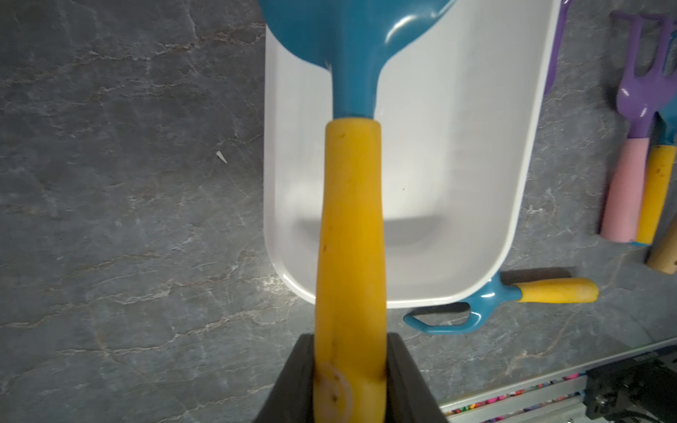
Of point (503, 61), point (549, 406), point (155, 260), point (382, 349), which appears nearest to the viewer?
point (382, 349)

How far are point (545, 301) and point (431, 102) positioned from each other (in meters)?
0.222

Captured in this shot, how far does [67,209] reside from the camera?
0.548 ft

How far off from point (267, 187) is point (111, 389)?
21.4 cm

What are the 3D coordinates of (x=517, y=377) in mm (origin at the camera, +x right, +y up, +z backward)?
(213, -185, -287)

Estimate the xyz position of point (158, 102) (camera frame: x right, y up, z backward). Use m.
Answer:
(-0.120, 0.068, -0.165)

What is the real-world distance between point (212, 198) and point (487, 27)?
23.5 cm

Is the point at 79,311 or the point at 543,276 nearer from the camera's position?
the point at 79,311

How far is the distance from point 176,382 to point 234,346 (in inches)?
2.07

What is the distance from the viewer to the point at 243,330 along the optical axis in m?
0.208

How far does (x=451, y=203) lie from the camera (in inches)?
8.24

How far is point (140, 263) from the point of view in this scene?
0.182m

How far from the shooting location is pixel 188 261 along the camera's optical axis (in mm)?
188

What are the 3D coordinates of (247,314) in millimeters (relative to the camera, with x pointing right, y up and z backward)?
(-76, -81, -206)

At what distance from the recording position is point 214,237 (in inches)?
7.42

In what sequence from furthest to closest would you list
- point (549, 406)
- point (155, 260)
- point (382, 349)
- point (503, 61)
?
point (549, 406) > point (155, 260) > point (503, 61) > point (382, 349)

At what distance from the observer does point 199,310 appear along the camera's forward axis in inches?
7.77

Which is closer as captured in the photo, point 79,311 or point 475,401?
point 79,311

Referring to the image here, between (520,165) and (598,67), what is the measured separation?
18.2cm

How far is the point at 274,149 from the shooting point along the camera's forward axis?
0.119m

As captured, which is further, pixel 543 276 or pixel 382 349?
pixel 543 276

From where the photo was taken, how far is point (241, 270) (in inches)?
7.77

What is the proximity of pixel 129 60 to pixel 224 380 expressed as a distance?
23.7 cm
